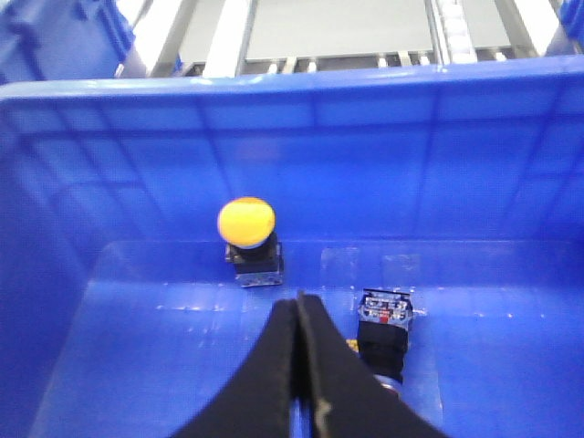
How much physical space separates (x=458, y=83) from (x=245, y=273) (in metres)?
0.190

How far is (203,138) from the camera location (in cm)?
27.9

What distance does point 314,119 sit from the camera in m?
0.261

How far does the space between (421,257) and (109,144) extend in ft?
0.775

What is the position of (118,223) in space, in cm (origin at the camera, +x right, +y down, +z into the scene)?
(-14.2, 1.1, 35.9)

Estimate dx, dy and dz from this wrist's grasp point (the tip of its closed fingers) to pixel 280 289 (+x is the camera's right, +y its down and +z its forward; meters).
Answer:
(-0.012, 0.030, 0.225)

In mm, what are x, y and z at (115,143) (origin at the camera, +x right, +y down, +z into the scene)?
(-116, -42, 289)

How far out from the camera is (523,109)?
24.7 cm

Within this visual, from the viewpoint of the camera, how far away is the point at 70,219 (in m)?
0.337

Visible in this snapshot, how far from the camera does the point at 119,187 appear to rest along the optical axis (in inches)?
12.77

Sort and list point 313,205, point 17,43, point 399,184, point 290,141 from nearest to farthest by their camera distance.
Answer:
point 290,141 → point 399,184 → point 313,205 → point 17,43

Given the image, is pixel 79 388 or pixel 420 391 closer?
pixel 420 391

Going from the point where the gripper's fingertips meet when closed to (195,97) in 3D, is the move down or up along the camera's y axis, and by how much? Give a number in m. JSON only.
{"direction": "up", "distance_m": 0.095}

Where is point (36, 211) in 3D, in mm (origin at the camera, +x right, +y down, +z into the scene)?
(-175, 1, 305)

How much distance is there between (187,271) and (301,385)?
0.276 m

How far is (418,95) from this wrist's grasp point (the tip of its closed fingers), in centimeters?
17.1

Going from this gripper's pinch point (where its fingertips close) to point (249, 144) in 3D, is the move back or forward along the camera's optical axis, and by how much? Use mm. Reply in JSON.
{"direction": "forward", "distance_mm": 164}

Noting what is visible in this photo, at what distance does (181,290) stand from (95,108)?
5.98 inches

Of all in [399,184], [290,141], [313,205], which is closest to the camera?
[290,141]

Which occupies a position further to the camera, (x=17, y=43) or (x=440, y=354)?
(x=17, y=43)

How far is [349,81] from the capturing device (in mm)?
242

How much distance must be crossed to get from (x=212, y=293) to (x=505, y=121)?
235 millimetres

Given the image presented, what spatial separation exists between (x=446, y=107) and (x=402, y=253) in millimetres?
135

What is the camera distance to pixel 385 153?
27.9 cm

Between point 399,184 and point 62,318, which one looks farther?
point 62,318

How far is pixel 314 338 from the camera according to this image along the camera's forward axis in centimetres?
9.1

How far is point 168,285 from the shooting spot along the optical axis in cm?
35.4
